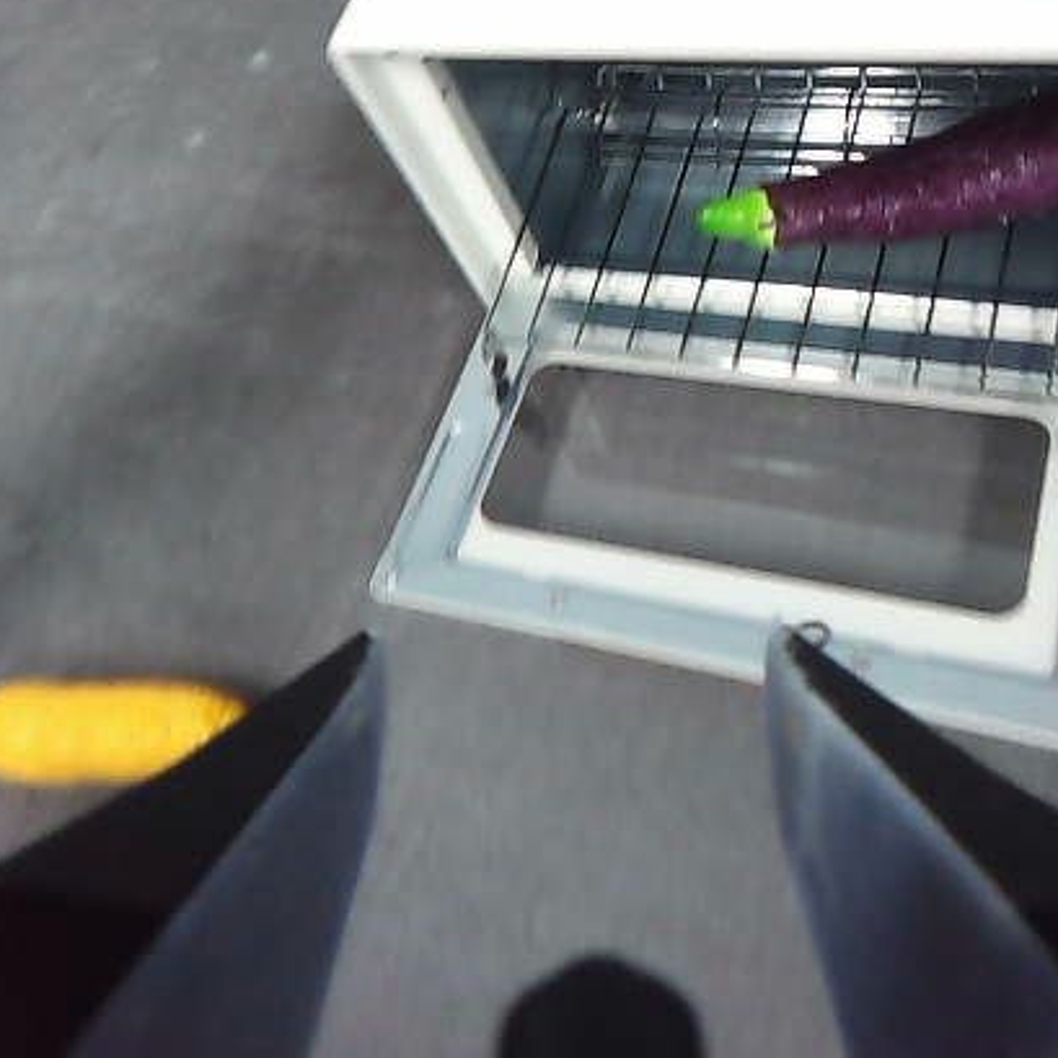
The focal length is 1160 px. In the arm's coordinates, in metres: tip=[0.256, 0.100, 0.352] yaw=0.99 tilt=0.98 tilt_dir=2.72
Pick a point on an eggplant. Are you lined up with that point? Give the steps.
Eggplant: at (953, 174)
Going straight down, the gripper lands at: (796, 1039)
Gap right in the picture ≈ 0.092 m
Gap up in the picture ≈ 0.265 m
Picture right, in the arm's axes = (cos(yaw), sin(yaw)) = (cos(0.99), sin(0.99)) = (0.549, 0.836)
Picture up, in the arm's axes = (-sin(yaw), cos(yaw)) = (-0.836, 0.549)
Move = gap right × picture right + gap up × picture up = 0.092 × (0.549, 0.836) + 0.265 × (-0.836, 0.549) = (-0.171, 0.222) m
New position = tip + move = (0.256, 0.100) + (-0.171, 0.222) = (0.085, 0.322) m
Distance to move = √((-0.171)² + 0.222²) = 0.280 m
Lined up (within 0.02 m)? 0.280 ≥ 0.02, so no
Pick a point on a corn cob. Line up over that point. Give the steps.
Corn cob: at (107, 728)
Going straight down, the gripper lands at: (796, 1039)
Gap right in the picture ≈ -0.276 m
Gap up in the picture ≈ 0.119 m
Picture right, in the arm's axes = (cos(yaw), sin(yaw)) = (cos(0.99), sin(0.99)) = (0.549, 0.836)
Picture up, in the arm's axes = (-sin(yaw), cos(yaw)) = (-0.836, 0.549)
Move = gap right × picture right + gap up × picture up = -0.276 × (0.549, 0.836) + 0.119 × (-0.836, 0.549) = (-0.251, -0.165) m
New position = tip + move = (0.256, 0.100) + (-0.251, -0.165) = (0.005, -0.065) m
Distance to move = √((-0.251)² + (-0.165)²) = 0.300 m
Already lined up (within 0.02 m)? 0.300 ≥ 0.02, so no
